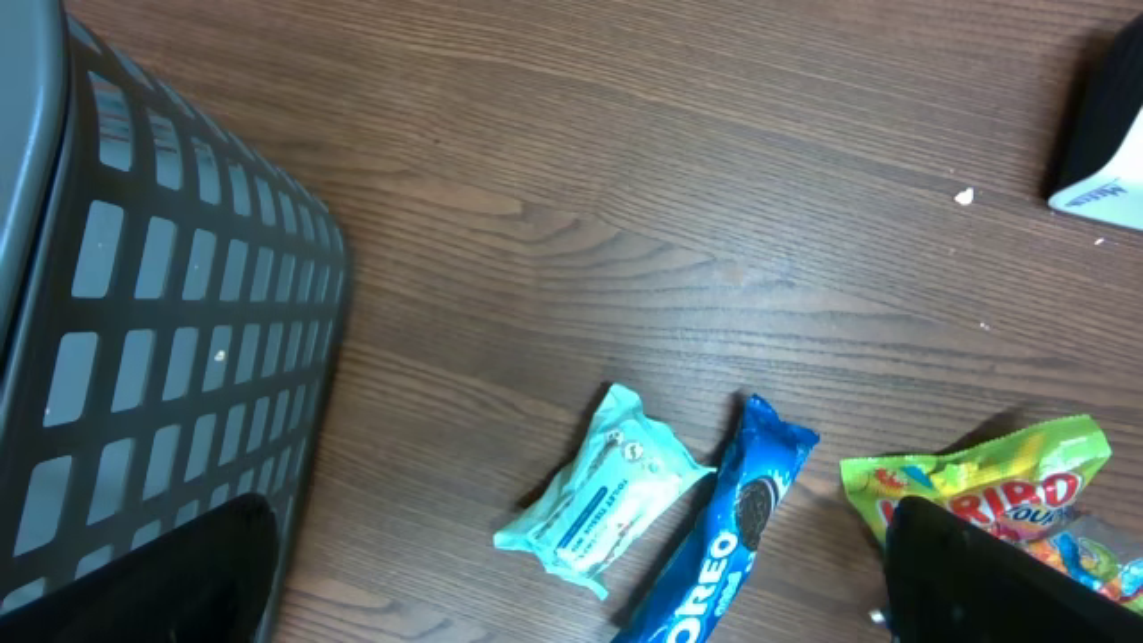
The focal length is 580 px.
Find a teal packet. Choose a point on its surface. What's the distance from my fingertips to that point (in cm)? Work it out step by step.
Where the fingertips would meet: at (569, 528), depth ≈ 9.5 cm
Teal packet: at (633, 470), depth ≈ 35.7 cm
Ahead = object depth − fingertip depth = 35.7 − 9.5 = 26.2 cm
Right of the fingertips ≈ 3.7 cm
Down from the fingertips ≈ 5.7 cm
Total distance = √(ahead² + right² + down²) = √(26.2² + 3.7² + 5.7²) = 27.1 cm
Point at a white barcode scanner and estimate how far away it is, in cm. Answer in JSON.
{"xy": [1097, 195], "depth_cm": 33.6}
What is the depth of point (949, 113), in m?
0.380
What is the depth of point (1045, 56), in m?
0.378
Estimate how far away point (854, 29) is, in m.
0.383
